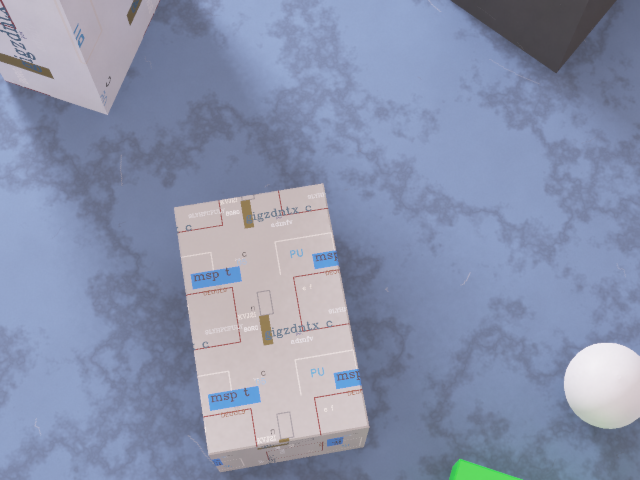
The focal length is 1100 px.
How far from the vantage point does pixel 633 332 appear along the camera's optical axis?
58.3cm

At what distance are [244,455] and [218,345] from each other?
5.4cm

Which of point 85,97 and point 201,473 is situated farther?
point 85,97

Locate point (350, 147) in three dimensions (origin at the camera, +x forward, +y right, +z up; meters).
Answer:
(0.617, 0.017, 0.052)

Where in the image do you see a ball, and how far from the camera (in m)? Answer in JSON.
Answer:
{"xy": [604, 385], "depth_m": 0.532}

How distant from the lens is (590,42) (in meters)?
0.639

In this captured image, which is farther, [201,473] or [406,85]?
[406,85]

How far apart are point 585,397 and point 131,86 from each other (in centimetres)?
30.3

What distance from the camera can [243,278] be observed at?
0.525 meters

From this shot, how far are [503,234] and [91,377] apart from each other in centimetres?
23.3

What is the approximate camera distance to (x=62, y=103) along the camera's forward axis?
625 mm

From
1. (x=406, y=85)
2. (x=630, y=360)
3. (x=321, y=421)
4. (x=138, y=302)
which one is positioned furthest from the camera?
(x=406, y=85)

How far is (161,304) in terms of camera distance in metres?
0.587

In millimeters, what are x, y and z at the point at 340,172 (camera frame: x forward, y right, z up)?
(612, 11, 38)

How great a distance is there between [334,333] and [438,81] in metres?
0.187

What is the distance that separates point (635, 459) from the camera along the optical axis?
22.11 inches

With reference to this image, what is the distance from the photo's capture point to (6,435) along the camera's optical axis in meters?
0.565

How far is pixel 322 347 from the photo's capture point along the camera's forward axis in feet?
1.686
